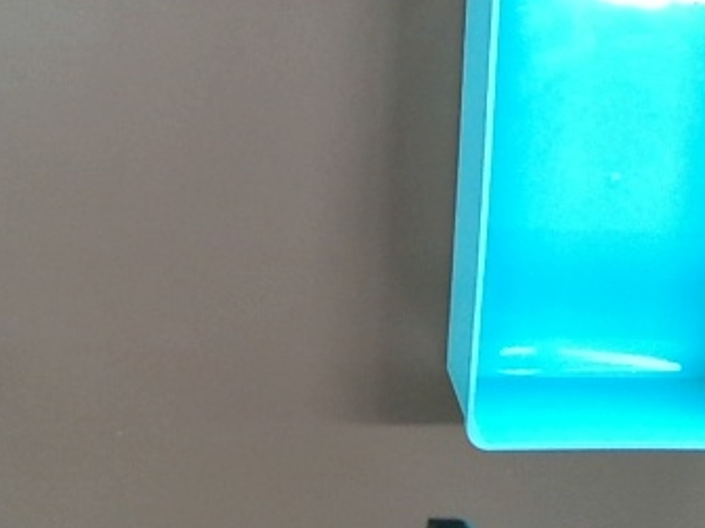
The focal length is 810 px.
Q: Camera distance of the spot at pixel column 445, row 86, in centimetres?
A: about 57.5 cm
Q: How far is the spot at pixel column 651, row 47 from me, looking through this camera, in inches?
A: about 23.0 in
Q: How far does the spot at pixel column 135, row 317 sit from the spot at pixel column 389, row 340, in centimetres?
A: about 18.8 cm
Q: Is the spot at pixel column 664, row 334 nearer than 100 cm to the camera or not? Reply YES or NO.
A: YES
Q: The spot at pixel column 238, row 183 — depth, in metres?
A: about 0.572 m
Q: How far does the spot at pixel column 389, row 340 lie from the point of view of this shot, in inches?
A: about 24.1 in
